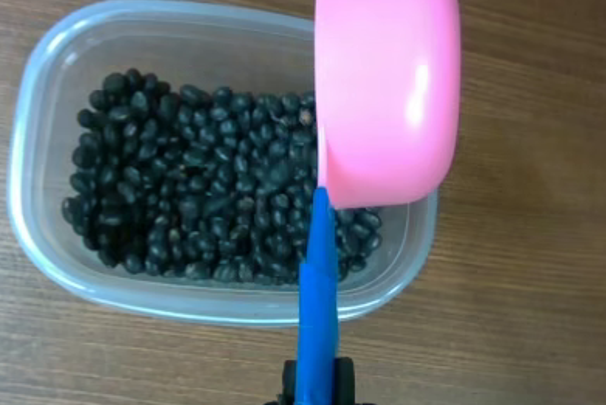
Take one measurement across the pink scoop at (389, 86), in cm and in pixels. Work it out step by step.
Physical span: about 3.5 cm
Endpoints: (316, 86), (459, 86)
Span in pixels = 459 - 316 = 143 px
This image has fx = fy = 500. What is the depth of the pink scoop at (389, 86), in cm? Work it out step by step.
Distance = focal length * physical span / span in pixels = 500 * 3.5 / 143 = 12.2 cm
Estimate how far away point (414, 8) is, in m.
0.117
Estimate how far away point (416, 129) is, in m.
0.121
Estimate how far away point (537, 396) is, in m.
0.282
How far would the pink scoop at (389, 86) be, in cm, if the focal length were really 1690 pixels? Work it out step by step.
Distance = focal length * physical span / span in pixels = 1690 * 3.5 / 143 = 41.4 cm
